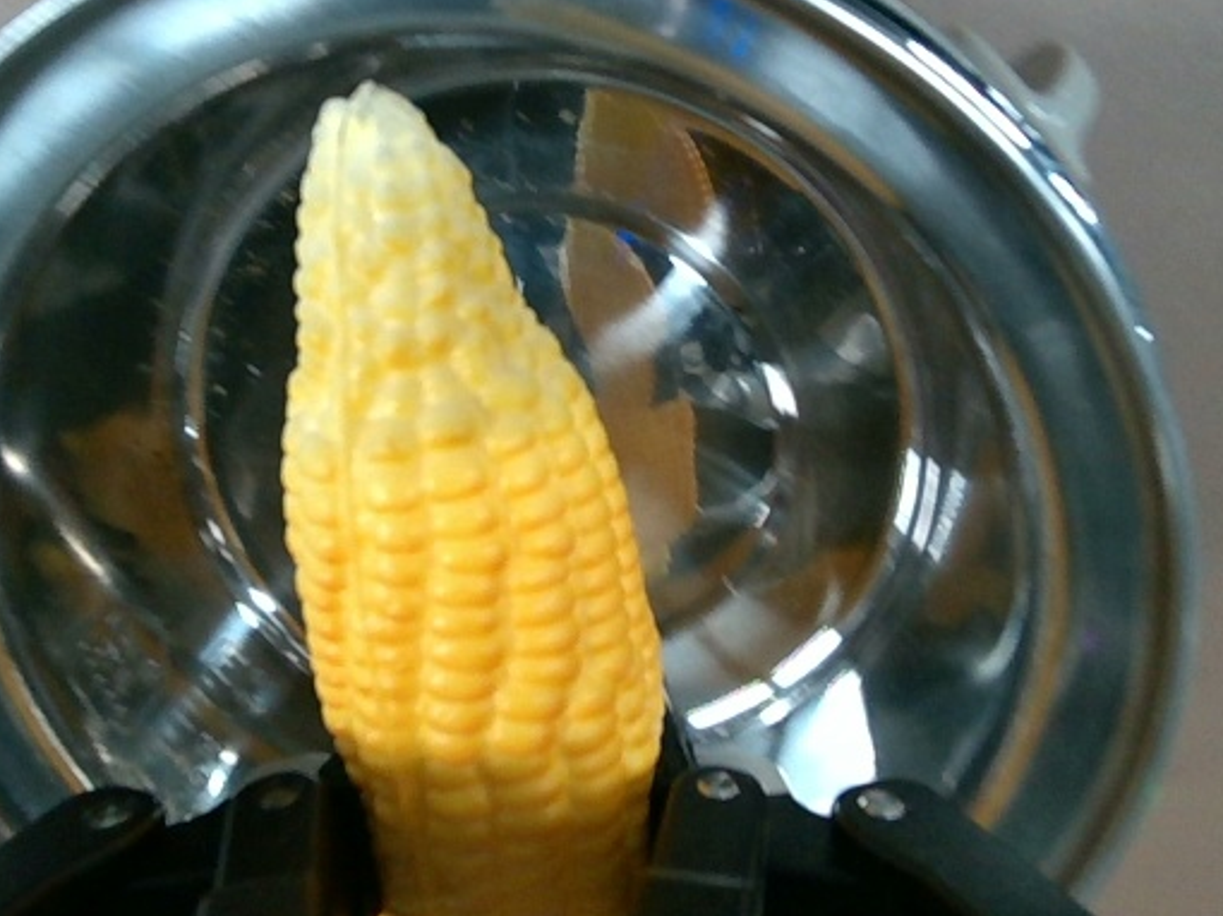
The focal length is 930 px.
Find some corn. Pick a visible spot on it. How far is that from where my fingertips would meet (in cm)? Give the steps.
Where the fingertips would meet: at (532, 703), depth ≈ 16.4 cm
Corn: at (464, 627), depth ≈ 10.5 cm
Ahead = object depth - fingertip depth = 10.5 - 16.4 = -5.9 cm
Right of the fingertips ≈ -0.4 cm
Down from the fingertips ≈ -3.0 cm
Distance = √(ahead² + right² + down²) = √((-5.9)² + (-0.4)² + (-3.0)²) = 6.6 cm
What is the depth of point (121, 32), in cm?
13.3
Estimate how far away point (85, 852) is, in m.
0.096
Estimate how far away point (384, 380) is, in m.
0.103
